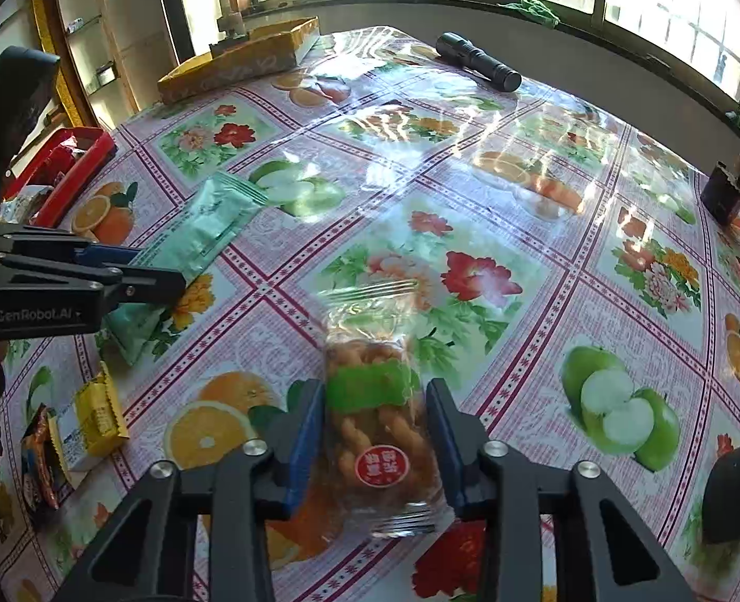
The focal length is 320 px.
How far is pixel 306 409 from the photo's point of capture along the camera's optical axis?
97 millimetres

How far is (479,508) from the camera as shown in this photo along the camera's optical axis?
0.206 feet

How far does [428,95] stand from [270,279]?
0.914 ft

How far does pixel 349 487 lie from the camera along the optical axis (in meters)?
0.10

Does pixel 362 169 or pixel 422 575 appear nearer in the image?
pixel 422 575

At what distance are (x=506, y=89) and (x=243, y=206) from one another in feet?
1.18

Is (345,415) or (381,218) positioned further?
(381,218)

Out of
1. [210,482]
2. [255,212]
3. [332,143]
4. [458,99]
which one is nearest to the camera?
[210,482]

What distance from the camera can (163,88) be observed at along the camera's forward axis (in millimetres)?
265

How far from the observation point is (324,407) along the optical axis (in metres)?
0.11

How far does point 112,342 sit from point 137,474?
0.09 metres

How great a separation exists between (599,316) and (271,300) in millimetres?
172

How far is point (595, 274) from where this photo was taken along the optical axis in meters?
0.15

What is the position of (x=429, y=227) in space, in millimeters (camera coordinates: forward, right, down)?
(177, 34, -42)

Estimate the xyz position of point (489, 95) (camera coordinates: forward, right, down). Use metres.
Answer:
(0.306, 0.141, -0.245)

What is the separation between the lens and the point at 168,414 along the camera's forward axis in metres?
0.12

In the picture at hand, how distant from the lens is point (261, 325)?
14.8cm

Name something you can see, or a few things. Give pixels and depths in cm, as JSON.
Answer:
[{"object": "fried-twist bag", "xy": [378, 422], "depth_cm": 10.6}]
